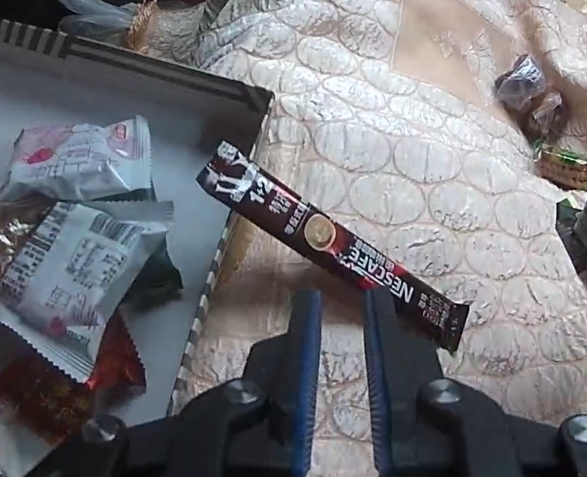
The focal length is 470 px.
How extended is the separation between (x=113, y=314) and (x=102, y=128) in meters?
0.097

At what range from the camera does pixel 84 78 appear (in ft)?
0.769

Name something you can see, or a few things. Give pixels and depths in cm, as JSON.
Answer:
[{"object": "striped box", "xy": [166, 73], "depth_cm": 21.9}, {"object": "cloth", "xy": [423, 85], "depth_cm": 31.4}]

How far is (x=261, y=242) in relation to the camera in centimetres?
22.7

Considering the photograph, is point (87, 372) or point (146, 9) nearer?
point (87, 372)

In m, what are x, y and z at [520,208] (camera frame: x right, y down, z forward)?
(0.140, -0.016, 0.262)

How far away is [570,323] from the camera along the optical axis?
225mm

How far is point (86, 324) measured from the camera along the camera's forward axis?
0.524 feet

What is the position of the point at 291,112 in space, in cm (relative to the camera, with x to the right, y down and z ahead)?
(-0.1, -7.1, 25.5)

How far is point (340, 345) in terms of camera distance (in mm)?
210

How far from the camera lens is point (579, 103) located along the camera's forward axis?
334 mm

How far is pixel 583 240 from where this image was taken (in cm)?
17.2

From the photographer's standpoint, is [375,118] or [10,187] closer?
[10,187]

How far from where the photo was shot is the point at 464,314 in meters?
0.217

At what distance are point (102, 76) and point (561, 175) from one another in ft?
1.062

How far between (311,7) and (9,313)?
0.259m

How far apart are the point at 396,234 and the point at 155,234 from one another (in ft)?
0.400

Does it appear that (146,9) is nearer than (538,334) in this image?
No
